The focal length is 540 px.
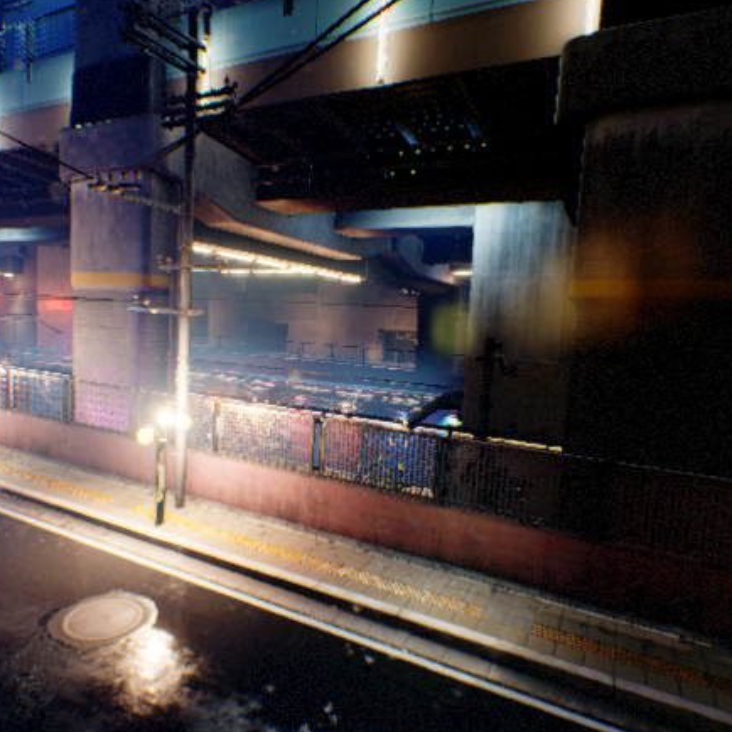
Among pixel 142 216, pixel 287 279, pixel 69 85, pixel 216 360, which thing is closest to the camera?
pixel 142 216

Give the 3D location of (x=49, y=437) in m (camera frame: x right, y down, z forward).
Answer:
(-8.52, 1.94, 13.92)

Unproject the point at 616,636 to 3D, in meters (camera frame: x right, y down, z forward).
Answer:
(3.43, 3.75, 7.72)

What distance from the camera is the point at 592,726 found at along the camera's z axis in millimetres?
6215

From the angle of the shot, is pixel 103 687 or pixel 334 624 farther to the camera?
pixel 334 624

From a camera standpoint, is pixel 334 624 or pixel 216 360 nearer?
pixel 334 624

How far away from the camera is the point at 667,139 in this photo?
30.3ft

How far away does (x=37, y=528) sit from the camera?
10072 mm

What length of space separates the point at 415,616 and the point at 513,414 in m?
13.1

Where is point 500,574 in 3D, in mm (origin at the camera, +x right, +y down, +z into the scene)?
(2192, 3459, 9112)

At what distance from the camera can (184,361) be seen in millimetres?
10885

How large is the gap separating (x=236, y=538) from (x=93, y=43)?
46.8ft

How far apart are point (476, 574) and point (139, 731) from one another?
5.63 meters

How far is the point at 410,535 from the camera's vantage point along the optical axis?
974 centimetres

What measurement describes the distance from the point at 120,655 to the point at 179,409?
523 centimetres

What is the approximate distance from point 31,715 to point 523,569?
7.02 m

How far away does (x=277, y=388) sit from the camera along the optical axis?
2467 cm

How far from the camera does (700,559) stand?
26.6ft

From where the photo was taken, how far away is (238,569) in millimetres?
8941

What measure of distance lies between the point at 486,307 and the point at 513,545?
12377 millimetres

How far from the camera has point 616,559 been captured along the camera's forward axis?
330 inches

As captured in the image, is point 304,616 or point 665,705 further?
point 304,616

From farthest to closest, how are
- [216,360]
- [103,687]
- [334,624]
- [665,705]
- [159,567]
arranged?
[216,360] > [159,567] > [334,624] > [665,705] > [103,687]
